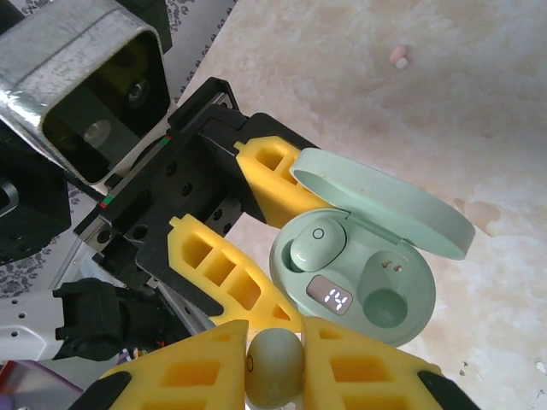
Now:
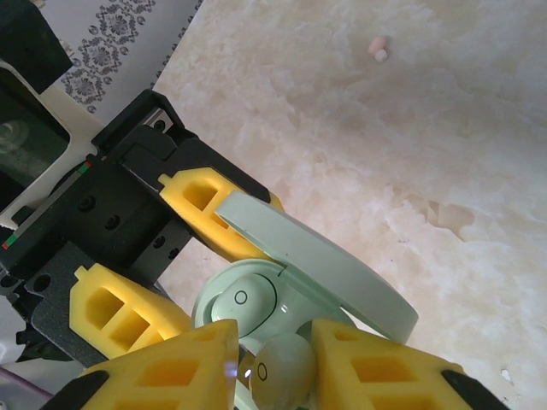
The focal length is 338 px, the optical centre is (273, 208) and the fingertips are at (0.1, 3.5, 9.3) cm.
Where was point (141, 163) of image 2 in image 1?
[217, 133]
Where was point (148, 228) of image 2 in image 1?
[209, 201]
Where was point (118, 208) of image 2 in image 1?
[190, 177]
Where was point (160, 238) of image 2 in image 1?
[217, 212]
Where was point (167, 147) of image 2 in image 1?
[238, 119]
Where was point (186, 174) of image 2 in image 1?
[257, 141]
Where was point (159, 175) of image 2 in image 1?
[234, 142]
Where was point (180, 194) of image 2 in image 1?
[253, 157]
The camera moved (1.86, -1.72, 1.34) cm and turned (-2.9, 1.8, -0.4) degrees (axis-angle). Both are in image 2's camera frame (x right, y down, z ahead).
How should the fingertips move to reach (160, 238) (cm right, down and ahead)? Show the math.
In image 1: (217, 212)
Lens distortion: small
Corrected for the turn = (217, 212) rotated by (2.9, -1.8, 0.4) degrees = (206, 194)
Disparity in x = 206 − 160 = 46 px
Pixels from centre = 206 − 273 = -67 px
Depth = (focal length × move right − pixels from centre × move ahead) ÷ disparity = (338 × 1.86 − (-67) × 1.34) ÷ 46 = (628.68 − (-89.78)) ÷ 46 = 718.46 ÷ 46 = 15.6 cm
Right of the camera = (x − centre x) × depth ÷ focal length = (160 − 273) × 15.6 ÷ 338 = -5.2 cm
Down from the camera = (y − centre y) × depth ÷ focal length = (238 − 208) × 15.6 ÷ 338 = 1.4 cm
Offset = (right, down, depth) − fingertips = (-5.2, 1.4, 15.6) − (0.1, 3.5, 9.3) = (-5.3, -2.1, 6.3) cm
Between the fingers? no
